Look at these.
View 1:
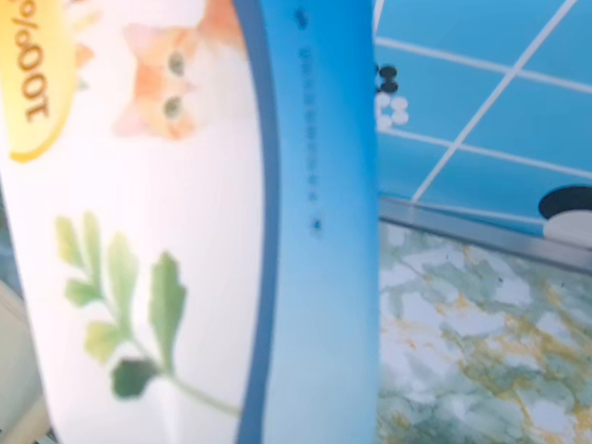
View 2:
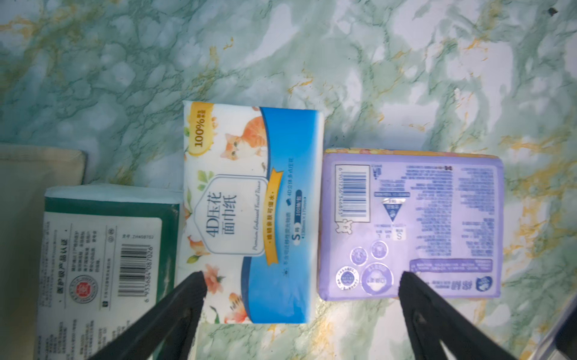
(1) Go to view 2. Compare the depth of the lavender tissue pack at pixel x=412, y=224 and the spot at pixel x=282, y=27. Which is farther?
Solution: The spot at pixel x=282, y=27.
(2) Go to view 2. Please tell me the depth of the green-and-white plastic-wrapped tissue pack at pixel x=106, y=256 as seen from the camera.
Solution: 131 mm.
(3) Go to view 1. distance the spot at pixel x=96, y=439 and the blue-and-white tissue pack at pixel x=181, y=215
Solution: 29 mm.
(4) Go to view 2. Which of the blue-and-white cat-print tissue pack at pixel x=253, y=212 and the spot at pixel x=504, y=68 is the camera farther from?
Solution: The spot at pixel x=504, y=68.
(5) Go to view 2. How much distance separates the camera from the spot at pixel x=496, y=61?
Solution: 206 mm.
